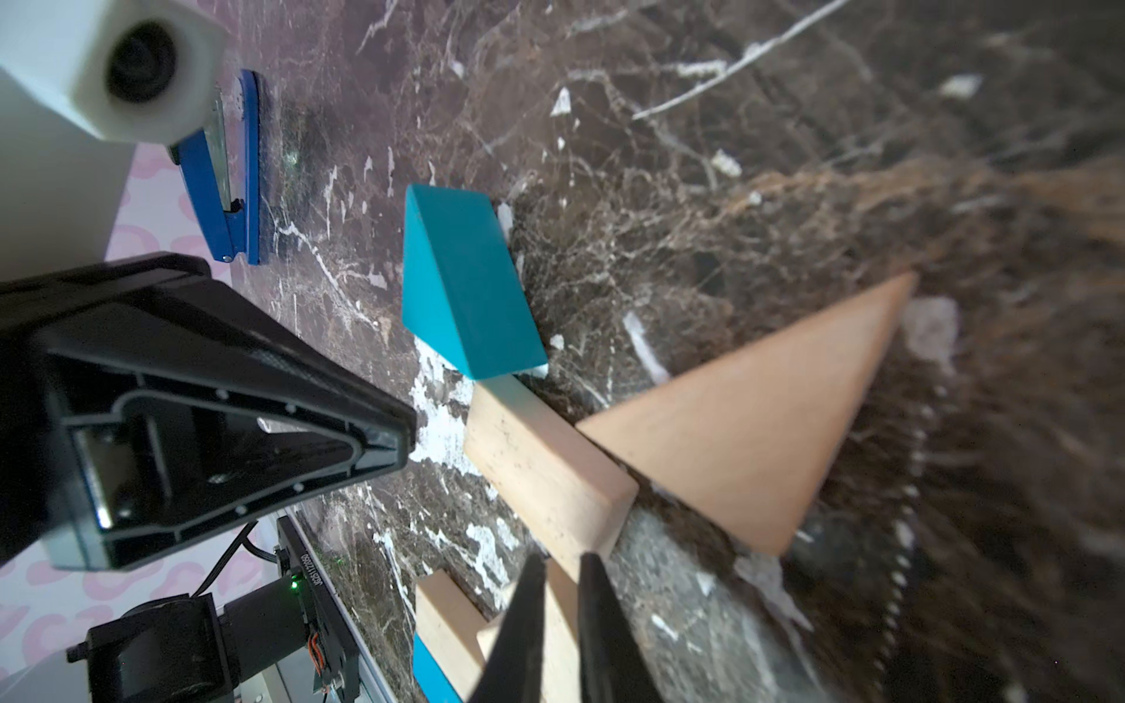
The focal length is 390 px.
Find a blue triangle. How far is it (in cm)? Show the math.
Pixel: (466, 311)
Edge pixels: (420, 185), (488, 377)
Size in pixels = √((488 - 420)² + (377 - 185)²) = 204 px
Actual size ≈ 5.6 cm
Depth = focal length × actual size / size in pixels = 390 × 5.6 / 204 = 10.7 cm
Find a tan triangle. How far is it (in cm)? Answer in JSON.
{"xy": [732, 435], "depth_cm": 5.9}
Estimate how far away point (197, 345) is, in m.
0.102
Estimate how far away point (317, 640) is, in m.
0.362
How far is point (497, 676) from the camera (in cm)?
6.1
